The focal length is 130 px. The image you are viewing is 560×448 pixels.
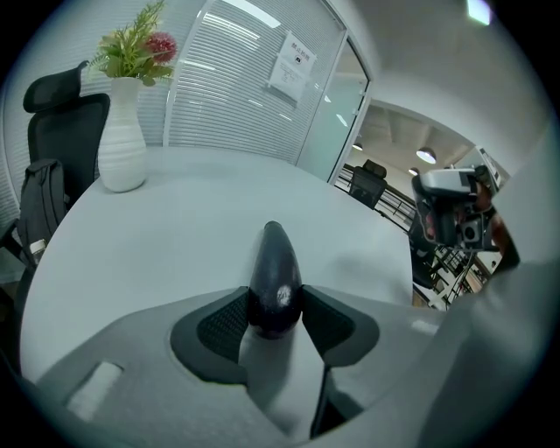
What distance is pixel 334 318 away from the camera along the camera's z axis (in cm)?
6.7

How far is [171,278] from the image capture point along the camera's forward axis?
0.103 meters

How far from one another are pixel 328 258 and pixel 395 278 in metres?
0.171

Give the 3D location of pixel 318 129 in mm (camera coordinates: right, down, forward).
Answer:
(407, -966, 1181)

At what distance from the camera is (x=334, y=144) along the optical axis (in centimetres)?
151.7

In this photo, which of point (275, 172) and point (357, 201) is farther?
point (357, 201)

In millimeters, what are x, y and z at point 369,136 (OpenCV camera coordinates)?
(3299, -3152, 3736)

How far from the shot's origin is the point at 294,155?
3.904ft

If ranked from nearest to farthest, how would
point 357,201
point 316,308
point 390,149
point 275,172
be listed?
point 316,308, point 275,172, point 357,201, point 390,149

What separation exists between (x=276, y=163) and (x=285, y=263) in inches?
32.42

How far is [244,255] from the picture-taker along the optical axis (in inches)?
6.28

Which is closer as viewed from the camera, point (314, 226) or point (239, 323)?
point (239, 323)

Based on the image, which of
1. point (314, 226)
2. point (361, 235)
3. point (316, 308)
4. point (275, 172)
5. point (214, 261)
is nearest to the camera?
point (316, 308)

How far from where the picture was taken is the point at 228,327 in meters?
0.076

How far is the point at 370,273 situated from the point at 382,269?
2.08 inches

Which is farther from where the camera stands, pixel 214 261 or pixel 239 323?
pixel 214 261

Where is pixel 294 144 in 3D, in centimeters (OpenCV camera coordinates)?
(14.3, -72.2, 111.6)

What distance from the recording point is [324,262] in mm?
194

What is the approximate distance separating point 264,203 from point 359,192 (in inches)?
69.67

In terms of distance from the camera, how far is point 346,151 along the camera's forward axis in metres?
1.698

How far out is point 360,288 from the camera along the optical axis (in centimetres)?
16.7

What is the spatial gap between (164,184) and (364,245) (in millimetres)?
476

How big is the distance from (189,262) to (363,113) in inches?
98.72
